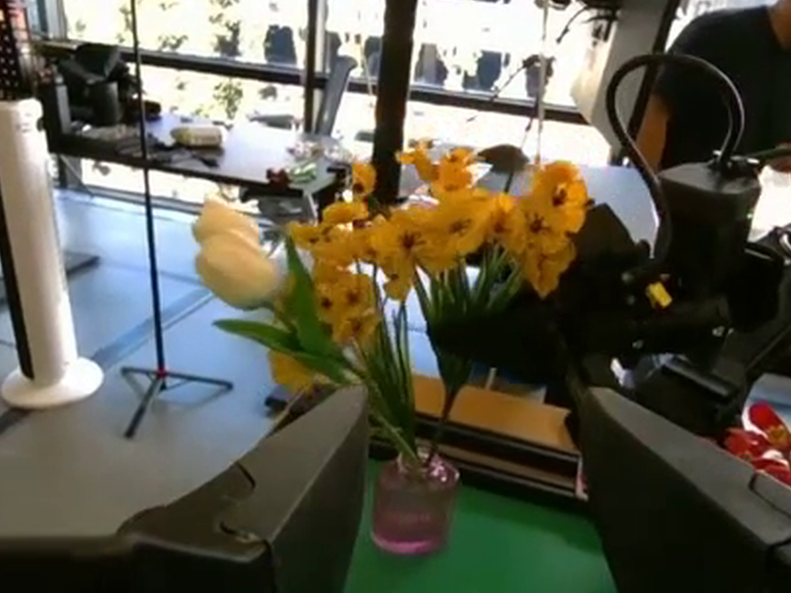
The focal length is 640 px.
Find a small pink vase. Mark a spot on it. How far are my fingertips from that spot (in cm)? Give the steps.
Where the fingertips would meet: at (480, 414), depth: about 11.0 cm
Small pink vase: at (414, 503), depth: about 50.0 cm
Forward = object depth - fingertip depth = 50.0 - 11.0 = 39.0 cm
Right of the fingertips: about -1.6 cm
Down from the fingertips: about 13.9 cm
Distance = sqrt(forward^2 + right^2 + down^2) = sqrt(39.0^2 + (-1.6)^2 + 13.9^2) = 41.4 cm
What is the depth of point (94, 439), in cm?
183.2
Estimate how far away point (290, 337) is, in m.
0.372
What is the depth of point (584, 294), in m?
0.405
